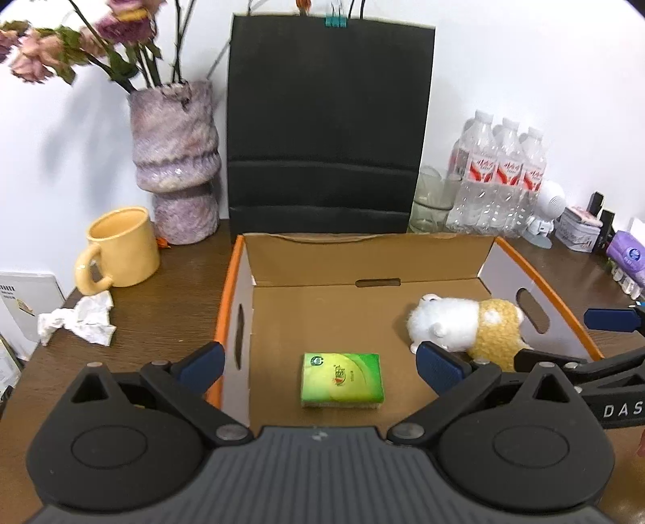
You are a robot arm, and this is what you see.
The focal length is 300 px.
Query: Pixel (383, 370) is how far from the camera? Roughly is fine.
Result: 27 centimetres
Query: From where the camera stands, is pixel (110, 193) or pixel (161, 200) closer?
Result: Pixel (161, 200)
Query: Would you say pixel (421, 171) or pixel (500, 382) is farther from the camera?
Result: Pixel (421, 171)
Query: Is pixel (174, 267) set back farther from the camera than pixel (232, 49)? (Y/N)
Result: Y
